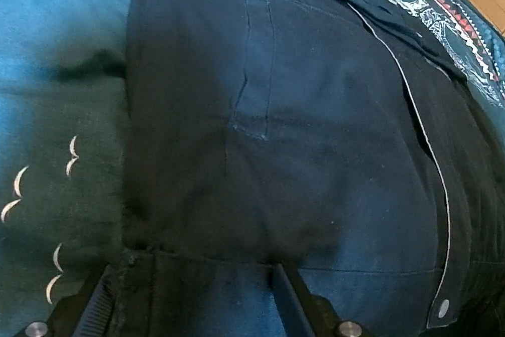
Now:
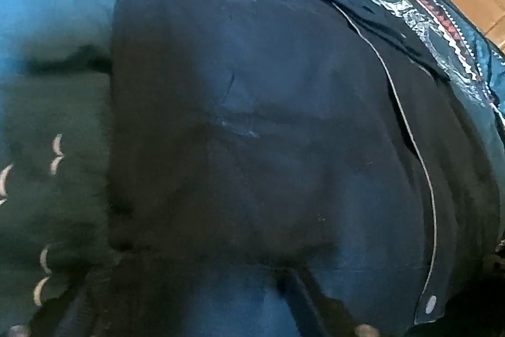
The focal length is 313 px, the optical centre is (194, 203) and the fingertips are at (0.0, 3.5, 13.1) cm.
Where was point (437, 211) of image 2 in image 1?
[451, 214]
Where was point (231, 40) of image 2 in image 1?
[245, 44]
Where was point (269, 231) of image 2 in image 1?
[282, 233]
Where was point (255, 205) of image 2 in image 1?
[268, 207]
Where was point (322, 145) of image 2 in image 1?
[336, 149]
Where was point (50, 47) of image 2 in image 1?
[68, 53]
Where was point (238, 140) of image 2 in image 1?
[251, 143]
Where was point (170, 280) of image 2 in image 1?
[186, 279]
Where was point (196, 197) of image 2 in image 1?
[211, 199]
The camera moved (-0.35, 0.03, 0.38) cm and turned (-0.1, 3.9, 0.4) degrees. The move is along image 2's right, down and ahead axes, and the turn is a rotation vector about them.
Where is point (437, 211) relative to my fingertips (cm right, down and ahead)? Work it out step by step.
Match in image 1: (451, 214)
Lens distortion: too large to triangulate
Depth ≈ 17.6 cm
Right of the camera ≈ 17.6 cm
Down from the camera ≈ 0.5 cm
From the fingertips = (right, down, depth) − fingertips = (17.6, 0.5, 17.6) − (0.0, 3.5, 13.1) = (17.6, -3.0, 4.5) cm
Would the fingertips close on that exact spot? no
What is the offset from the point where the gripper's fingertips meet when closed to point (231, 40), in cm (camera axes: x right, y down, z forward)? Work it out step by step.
Match in image 1: (245, 44)
Lens distortion: too large to triangulate
Depth ≈ 16.2 cm
Right of the camera ≈ 2.1 cm
Down from the camera ≈ -9.4 cm
From the fingertips = (right, down, depth) − fingertips = (2.1, -9.4, 16.2) − (0.0, 3.5, 13.1) = (2.1, -12.9, 3.1) cm
Would the fingertips close on that exact spot? no
